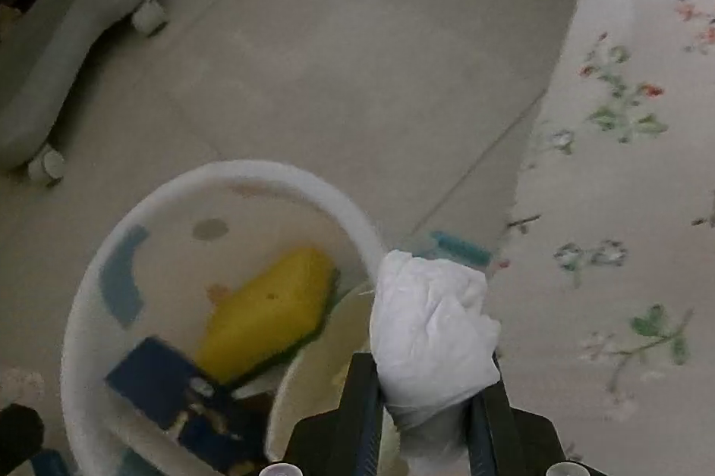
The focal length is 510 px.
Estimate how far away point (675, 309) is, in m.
0.136
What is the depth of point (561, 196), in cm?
16.9
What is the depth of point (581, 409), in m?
0.135
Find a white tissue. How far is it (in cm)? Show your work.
Position in the image: (434, 337)
Endpoints: (377, 362), (495, 363)
Apparent size = √((495 − 377)² + (363 − 362)²) = 118 px
True size ≈ 2.5 cm
Distance = focal length × true size ÷ apparent size = 510 × 2.5 ÷ 118 = 10.8 cm
